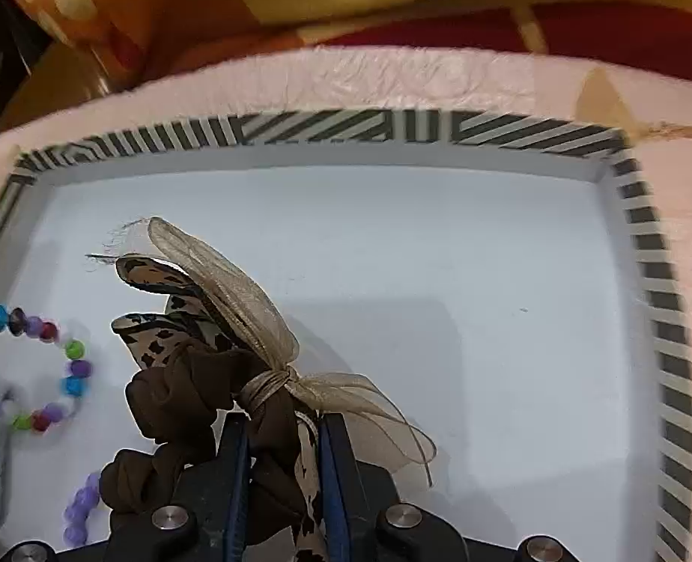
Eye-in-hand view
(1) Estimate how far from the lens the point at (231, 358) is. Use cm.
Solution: 10.6
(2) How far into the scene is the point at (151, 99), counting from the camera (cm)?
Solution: 24.4
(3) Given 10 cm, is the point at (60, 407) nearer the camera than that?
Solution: nope
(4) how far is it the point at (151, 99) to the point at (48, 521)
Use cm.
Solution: 23.7
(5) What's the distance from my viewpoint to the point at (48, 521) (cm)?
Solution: 15.3
